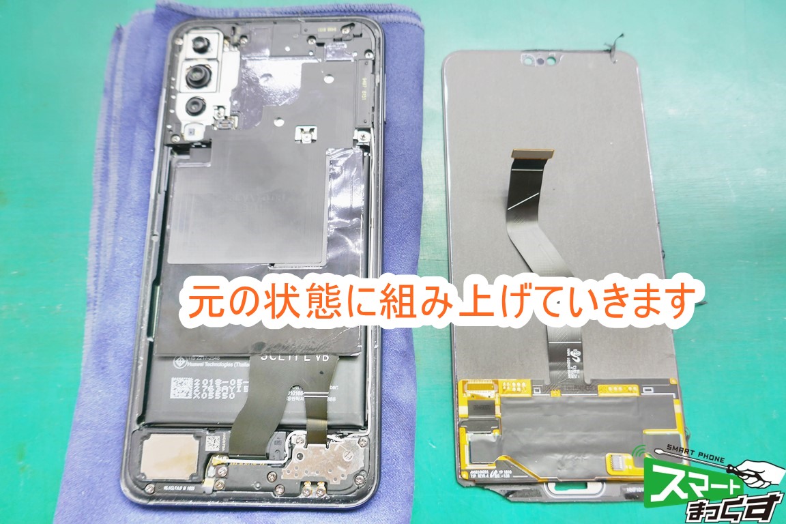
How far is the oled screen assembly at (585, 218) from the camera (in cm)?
17.8
